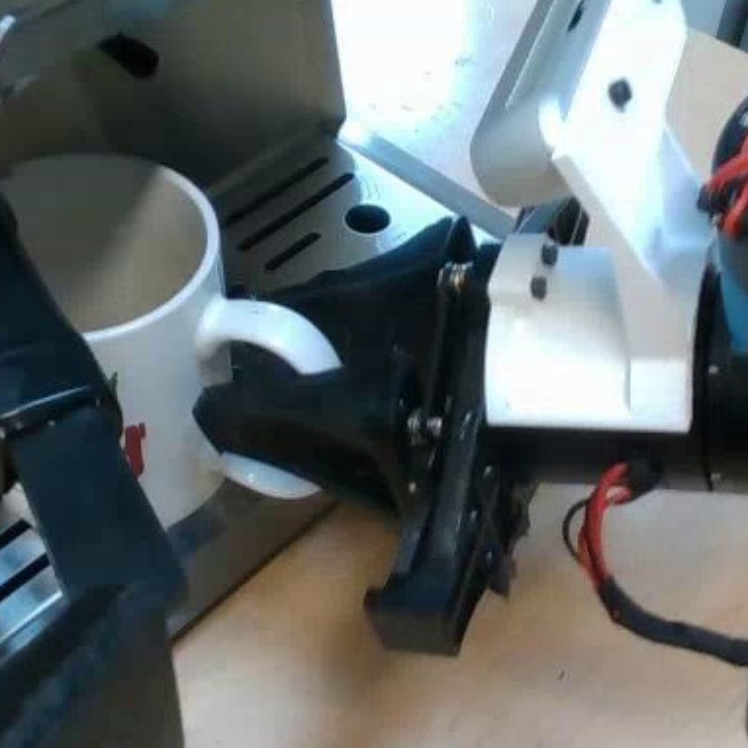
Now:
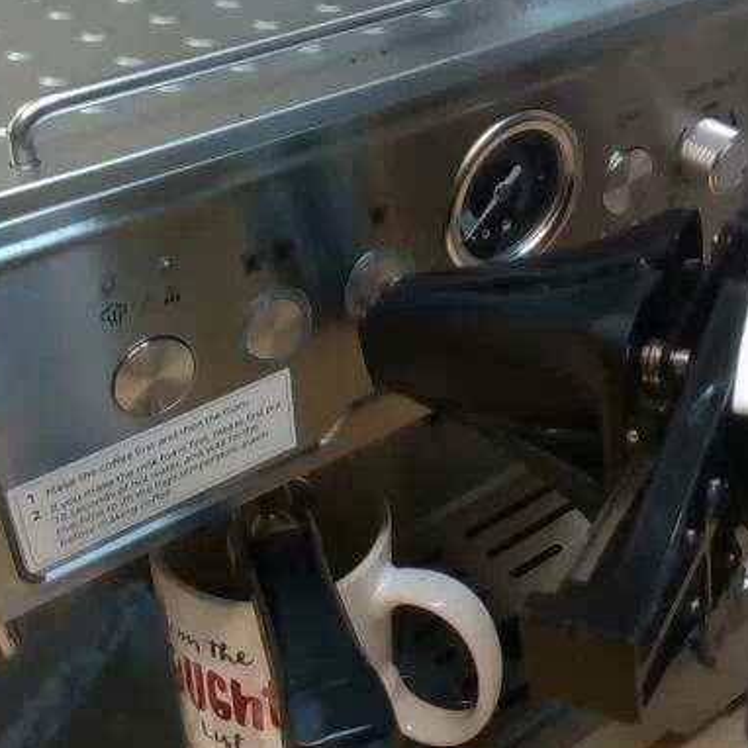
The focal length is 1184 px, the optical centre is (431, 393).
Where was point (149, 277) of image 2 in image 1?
out of view
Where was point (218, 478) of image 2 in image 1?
out of view
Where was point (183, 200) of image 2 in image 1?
out of view
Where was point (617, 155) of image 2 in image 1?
out of view
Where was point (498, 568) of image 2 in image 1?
[254, 260]
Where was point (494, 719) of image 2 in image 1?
hidden
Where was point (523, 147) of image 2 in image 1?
out of view
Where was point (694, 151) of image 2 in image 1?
out of view
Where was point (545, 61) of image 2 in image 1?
out of view
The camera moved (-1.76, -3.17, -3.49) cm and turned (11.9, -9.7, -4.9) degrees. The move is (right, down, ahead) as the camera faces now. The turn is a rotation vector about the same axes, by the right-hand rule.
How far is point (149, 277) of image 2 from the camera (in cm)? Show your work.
In image 1: out of view, so can't triangulate
Estimated depth ≈ 24.1 cm
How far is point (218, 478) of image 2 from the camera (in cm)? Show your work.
In image 1: out of view, so can't triangulate
Estimated depth ≈ 28.3 cm
